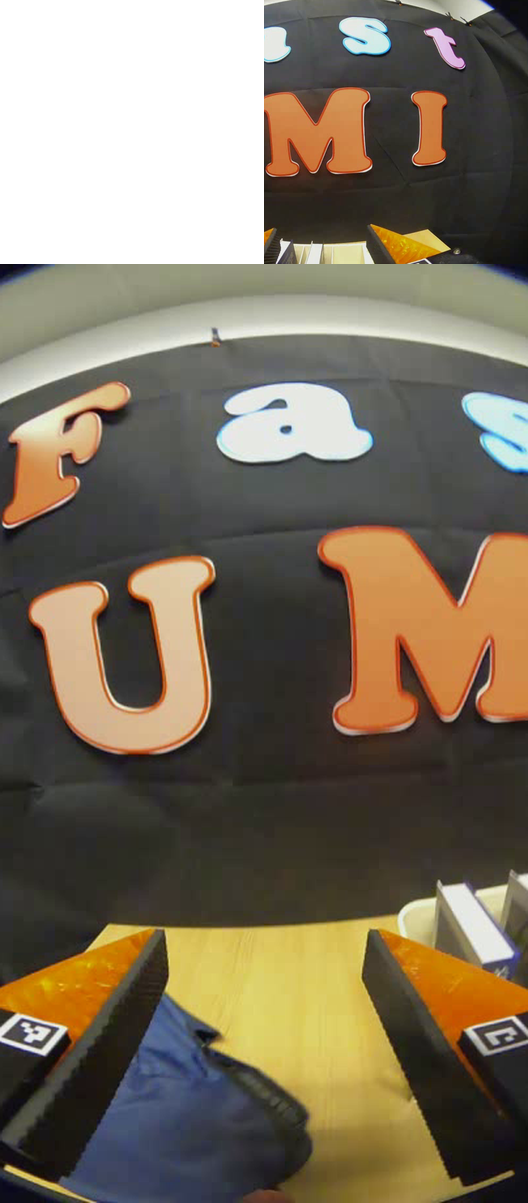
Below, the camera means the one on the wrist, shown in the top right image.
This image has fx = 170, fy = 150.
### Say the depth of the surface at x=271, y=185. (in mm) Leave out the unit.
438

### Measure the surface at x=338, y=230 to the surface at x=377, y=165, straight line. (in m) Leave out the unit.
0.343

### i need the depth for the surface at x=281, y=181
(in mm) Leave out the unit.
452

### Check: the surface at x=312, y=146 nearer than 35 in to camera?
Yes

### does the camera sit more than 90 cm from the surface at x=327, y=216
No

